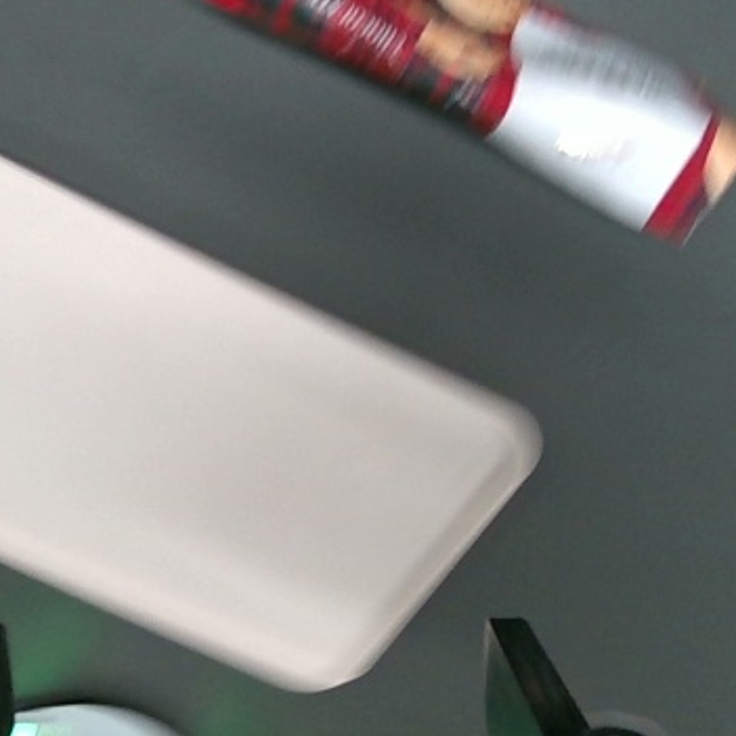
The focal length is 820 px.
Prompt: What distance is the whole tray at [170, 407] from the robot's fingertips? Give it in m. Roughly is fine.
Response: 0.33 metres.

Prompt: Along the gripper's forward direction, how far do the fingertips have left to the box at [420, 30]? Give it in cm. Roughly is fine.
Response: 19 centimetres.

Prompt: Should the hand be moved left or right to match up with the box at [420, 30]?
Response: Right.

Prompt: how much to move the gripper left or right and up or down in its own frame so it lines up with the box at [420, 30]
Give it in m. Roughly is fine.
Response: 0.06 metres to the right and 0.16 metres up.

